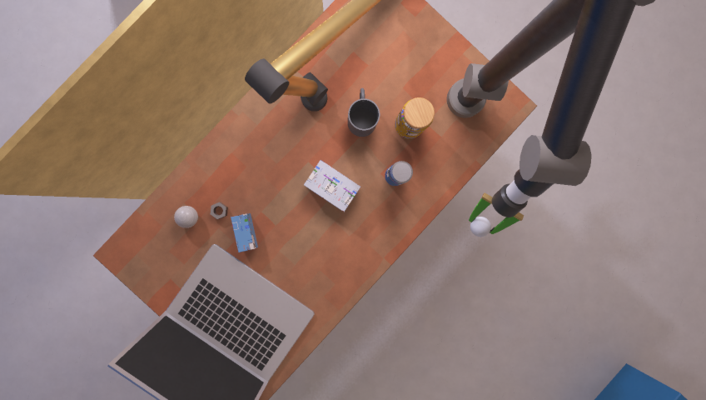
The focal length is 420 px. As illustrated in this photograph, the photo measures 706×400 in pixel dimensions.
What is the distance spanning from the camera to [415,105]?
3.221 feet

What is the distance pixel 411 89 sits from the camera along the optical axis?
1132mm

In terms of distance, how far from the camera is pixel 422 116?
0.982 meters

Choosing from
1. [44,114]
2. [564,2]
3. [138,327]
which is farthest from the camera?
[138,327]

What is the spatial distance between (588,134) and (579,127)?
1.656 meters

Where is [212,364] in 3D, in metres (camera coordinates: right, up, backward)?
(-0.348, -0.408, -1.046)

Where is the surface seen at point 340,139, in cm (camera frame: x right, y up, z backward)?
(-3.2, 16.1, -112.4)

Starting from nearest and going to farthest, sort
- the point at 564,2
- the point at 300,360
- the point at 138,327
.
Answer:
the point at 564,2 < the point at 300,360 < the point at 138,327

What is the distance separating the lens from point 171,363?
987 mm

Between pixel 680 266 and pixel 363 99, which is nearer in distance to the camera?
pixel 363 99

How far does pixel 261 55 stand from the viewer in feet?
5.445

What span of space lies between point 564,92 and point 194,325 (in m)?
0.988

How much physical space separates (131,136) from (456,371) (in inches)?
67.34

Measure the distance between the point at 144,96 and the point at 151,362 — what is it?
0.728 meters

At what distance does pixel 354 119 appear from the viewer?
3.680ft

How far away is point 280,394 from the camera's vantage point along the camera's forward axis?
1.983m

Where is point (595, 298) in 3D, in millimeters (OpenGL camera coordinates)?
(1174, -477, -2039)

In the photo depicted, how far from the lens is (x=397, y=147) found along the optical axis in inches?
44.43

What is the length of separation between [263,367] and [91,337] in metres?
1.322

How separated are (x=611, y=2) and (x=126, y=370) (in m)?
1.089

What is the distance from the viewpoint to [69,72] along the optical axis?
1.973m

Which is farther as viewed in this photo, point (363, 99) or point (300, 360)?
point (300, 360)
